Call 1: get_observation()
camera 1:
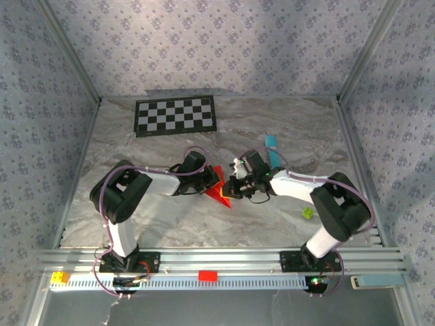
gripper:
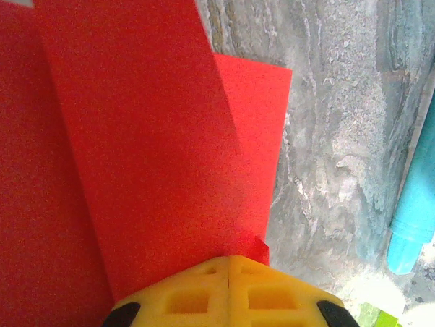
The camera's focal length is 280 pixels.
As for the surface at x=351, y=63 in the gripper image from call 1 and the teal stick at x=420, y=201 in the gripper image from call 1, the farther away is the teal stick at x=420, y=201 in the gripper image from call 1.
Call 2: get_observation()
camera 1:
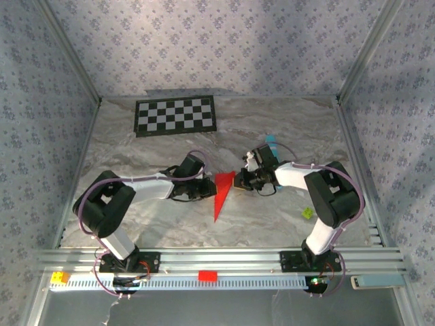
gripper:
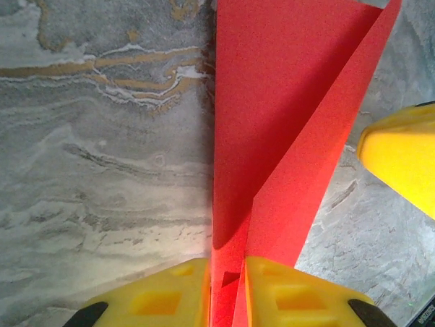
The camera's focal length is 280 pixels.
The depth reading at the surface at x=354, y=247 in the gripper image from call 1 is nineteen centimetres.
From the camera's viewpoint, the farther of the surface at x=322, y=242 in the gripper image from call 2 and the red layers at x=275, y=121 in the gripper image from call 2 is the surface at x=322, y=242 in the gripper image from call 2.
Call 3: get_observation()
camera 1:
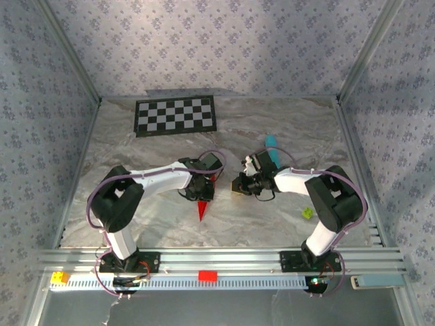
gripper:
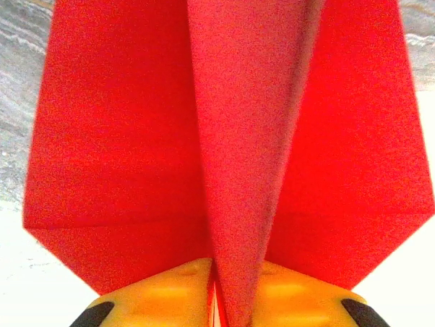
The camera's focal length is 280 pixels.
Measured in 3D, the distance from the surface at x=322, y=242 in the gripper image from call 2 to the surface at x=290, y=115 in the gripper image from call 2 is eight centimetres.
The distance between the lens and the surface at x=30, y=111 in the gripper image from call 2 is six centimetres.
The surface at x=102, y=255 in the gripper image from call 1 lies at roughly six centimetres from the camera.
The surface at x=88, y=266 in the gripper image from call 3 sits nine centimetres from the camera.
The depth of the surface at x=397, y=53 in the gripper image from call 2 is fifteen centimetres.
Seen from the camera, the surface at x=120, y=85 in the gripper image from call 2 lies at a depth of seven centimetres.
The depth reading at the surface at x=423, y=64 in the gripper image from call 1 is twenty-one centimetres.
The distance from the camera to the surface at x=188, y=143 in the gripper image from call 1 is seven centimetres.
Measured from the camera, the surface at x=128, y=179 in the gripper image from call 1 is six centimetres away.
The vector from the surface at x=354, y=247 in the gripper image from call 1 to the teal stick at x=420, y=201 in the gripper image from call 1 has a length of nine centimetres.
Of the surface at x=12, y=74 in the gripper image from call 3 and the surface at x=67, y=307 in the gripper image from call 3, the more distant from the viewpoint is the surface at x=67, y=307 in the gripper image from call 3.
